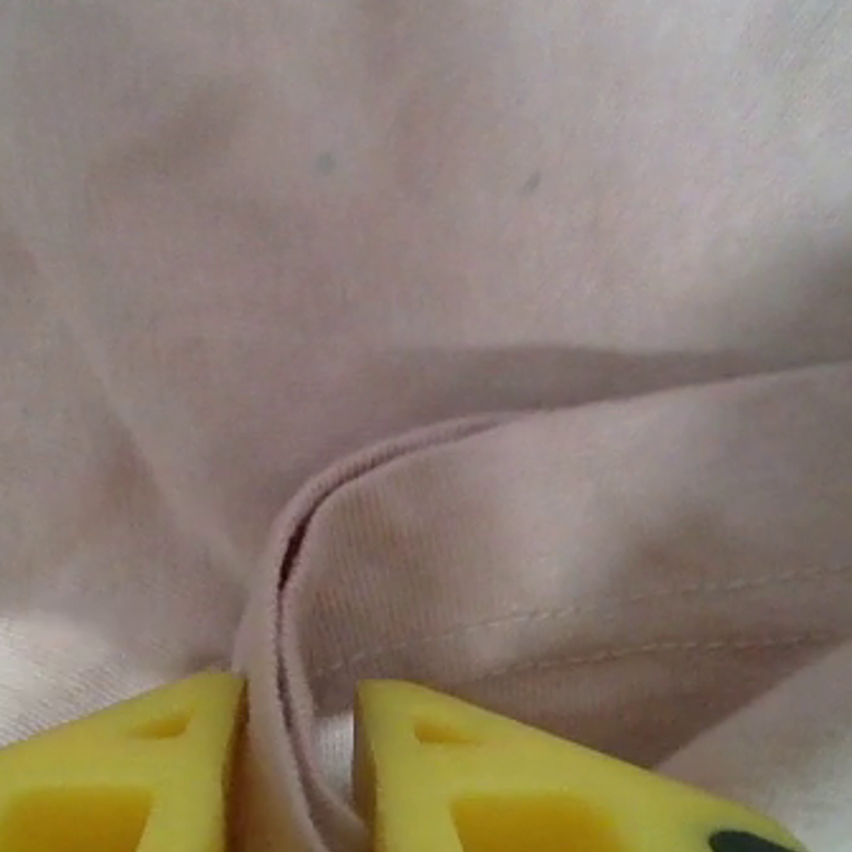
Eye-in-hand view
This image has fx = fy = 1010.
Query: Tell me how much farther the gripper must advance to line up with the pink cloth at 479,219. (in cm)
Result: 2.3
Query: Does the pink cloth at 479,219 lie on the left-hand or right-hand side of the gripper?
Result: right
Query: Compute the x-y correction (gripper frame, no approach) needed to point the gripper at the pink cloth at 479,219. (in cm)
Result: right 1.7, then up 4.2
